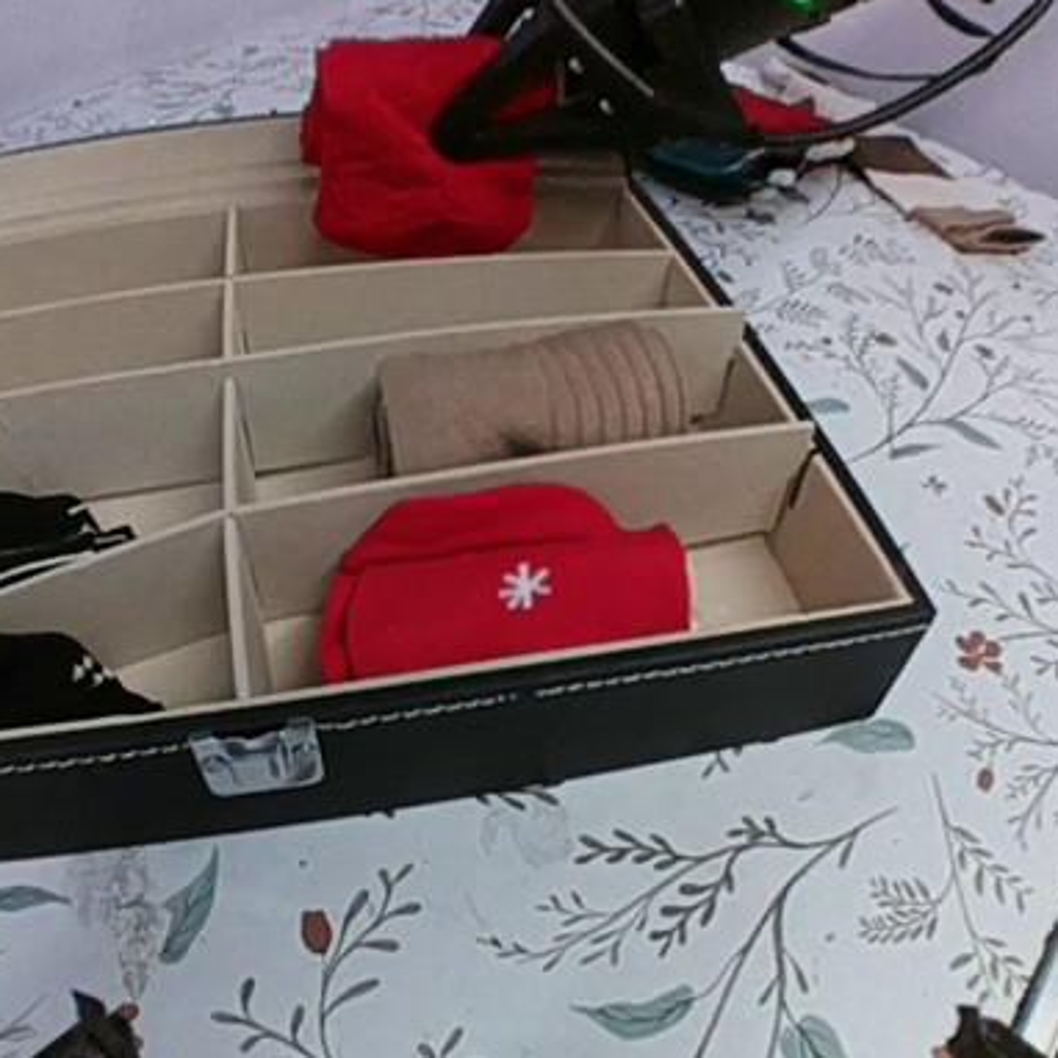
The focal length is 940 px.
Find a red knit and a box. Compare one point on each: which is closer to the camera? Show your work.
Red knit: pixel (508, 571), depth ≈ 22.1 cm
Box: pixel (114, 322), depth ≈ 29.2 cm
Comparison: 22.1 < 29.2
Closer to the camera: red knit
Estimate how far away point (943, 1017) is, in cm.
20.5
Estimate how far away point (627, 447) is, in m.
0.246
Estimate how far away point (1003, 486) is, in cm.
34.1
